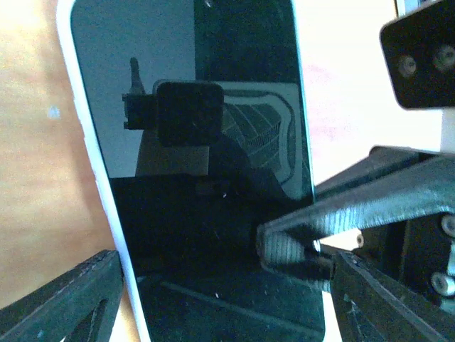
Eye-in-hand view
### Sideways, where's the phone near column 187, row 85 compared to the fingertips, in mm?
13 mm to the left

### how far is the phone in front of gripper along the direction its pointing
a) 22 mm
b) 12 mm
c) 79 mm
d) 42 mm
a

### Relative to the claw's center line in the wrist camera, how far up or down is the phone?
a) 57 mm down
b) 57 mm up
b

